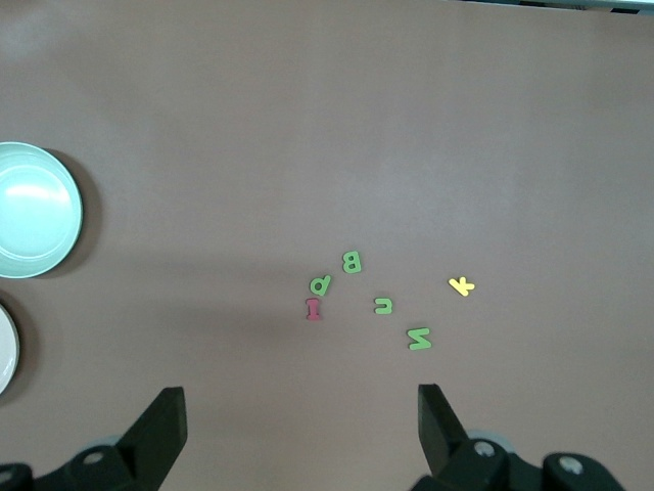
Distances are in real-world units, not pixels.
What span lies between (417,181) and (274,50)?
282 millimetres

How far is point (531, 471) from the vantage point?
0.102m

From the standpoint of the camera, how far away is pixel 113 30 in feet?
1.898

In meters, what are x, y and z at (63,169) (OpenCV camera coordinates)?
(-0.383, -0.112, 0.565)

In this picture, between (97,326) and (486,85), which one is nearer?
(486,85)

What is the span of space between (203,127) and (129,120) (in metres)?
0.114

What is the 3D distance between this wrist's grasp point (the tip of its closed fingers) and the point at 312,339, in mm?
436

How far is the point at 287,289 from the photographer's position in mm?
590

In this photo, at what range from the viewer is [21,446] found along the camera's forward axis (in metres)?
0.616

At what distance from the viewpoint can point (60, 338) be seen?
1.985 ft

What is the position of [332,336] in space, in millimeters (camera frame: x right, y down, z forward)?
(5, 133, 591)

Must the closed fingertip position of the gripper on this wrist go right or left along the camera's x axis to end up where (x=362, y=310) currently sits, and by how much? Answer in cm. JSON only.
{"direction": "right", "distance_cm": 6.0}

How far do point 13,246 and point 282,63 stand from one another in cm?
48.9

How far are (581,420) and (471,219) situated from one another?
0.345 m

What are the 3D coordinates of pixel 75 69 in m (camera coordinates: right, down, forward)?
(-0.378, -0.265, 0.583)

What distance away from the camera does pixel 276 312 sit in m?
0.592

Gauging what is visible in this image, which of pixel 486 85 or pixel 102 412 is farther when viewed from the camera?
pixel 102 412

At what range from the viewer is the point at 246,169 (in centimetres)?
58.3

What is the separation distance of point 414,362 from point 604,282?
30.2cm

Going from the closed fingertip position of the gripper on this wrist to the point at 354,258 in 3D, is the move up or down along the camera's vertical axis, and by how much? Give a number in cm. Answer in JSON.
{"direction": "up", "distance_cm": 4.3}

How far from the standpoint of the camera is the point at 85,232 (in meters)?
0.595

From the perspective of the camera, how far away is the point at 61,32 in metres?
0.581

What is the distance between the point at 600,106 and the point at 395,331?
0.438 meters

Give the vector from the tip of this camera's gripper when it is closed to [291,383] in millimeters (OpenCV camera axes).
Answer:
(-46, 146, 433)
